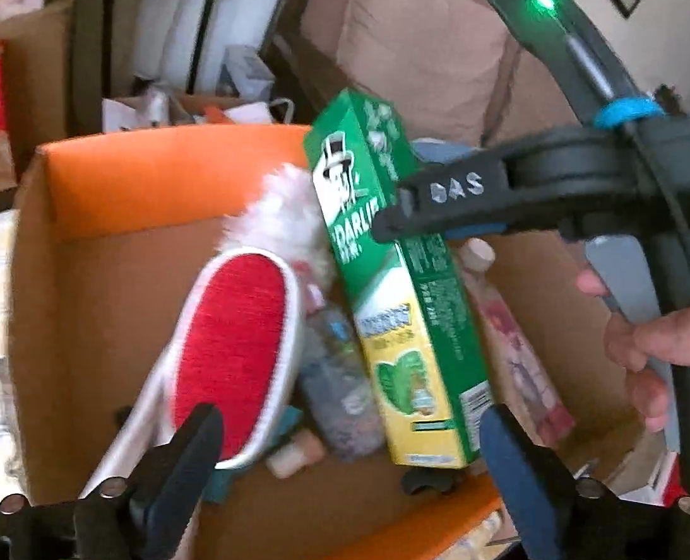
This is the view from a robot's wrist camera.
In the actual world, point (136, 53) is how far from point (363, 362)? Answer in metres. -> 0.955
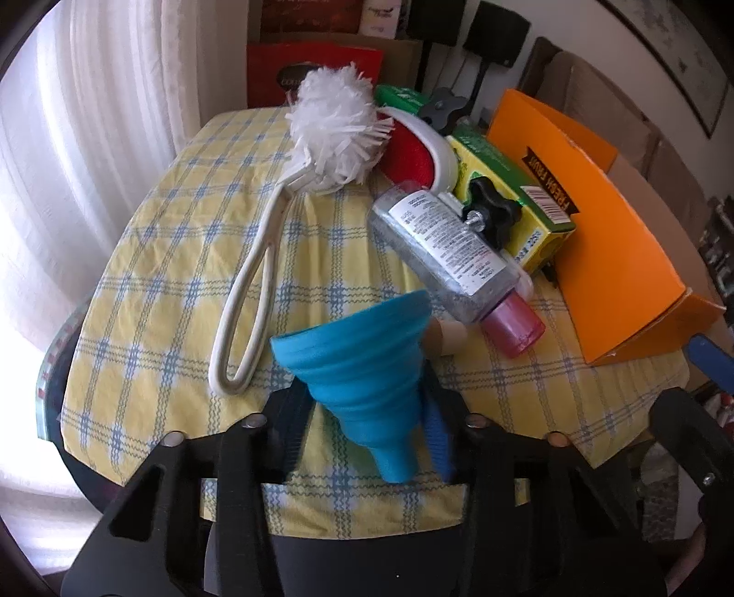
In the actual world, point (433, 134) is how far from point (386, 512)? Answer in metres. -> 0.215
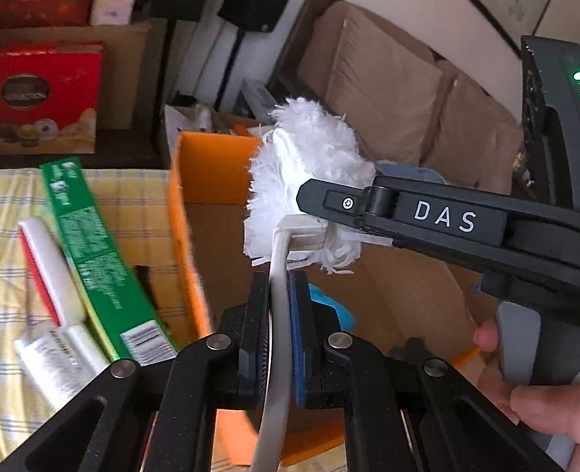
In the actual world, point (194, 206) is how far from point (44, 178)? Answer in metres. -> 0.173
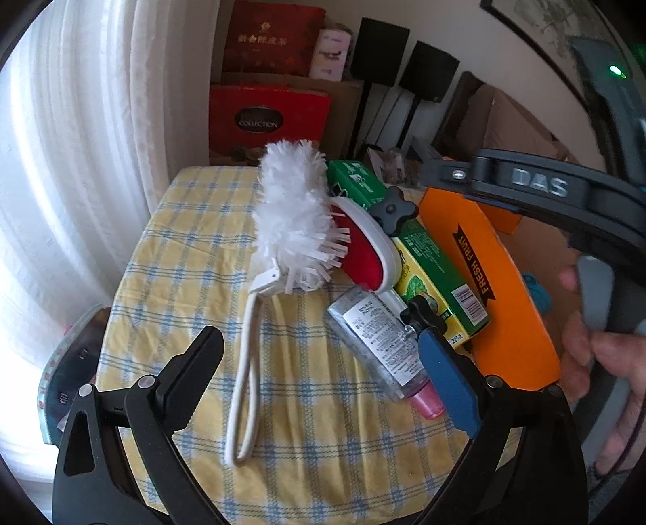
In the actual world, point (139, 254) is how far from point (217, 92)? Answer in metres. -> 0.431
